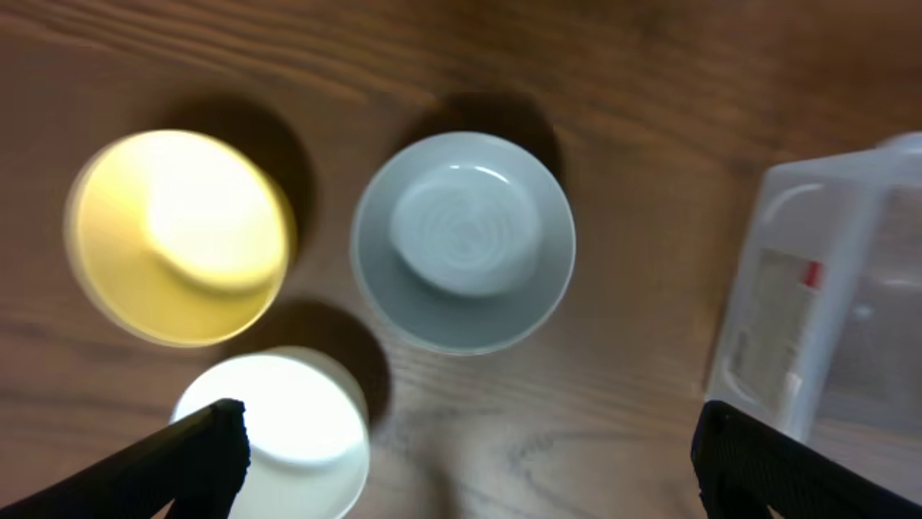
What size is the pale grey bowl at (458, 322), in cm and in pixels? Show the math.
Physical span: about 12.1 cm
Opposite edges: (385, 164), (542, 321)
Apparent span = sqrt((542 - 385)^2 + (321 - 164)^2) = 222 px
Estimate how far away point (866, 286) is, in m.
0.295
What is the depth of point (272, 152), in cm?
29.1
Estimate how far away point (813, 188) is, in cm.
27.0
